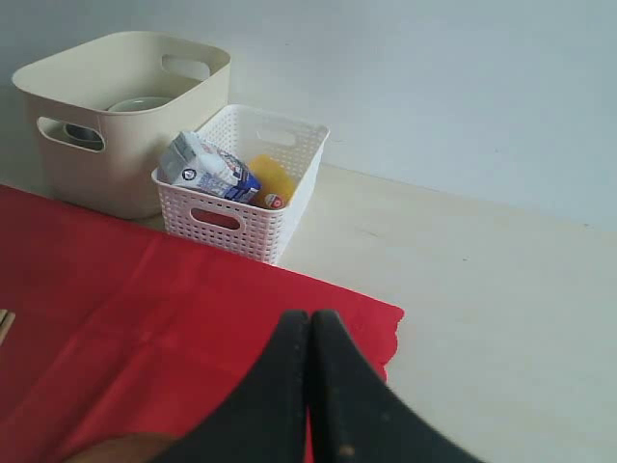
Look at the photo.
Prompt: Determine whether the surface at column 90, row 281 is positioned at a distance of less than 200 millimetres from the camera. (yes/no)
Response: No.

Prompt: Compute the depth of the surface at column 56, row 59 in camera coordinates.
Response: 561 millimetres.

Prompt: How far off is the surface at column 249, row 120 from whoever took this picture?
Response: 651 millimetres.

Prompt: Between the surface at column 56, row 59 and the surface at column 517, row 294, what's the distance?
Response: 594 millimetres.

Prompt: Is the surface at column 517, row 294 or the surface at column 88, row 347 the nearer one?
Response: The surface at column 88, row 347.

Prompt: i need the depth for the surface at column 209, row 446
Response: 63 millimetres.

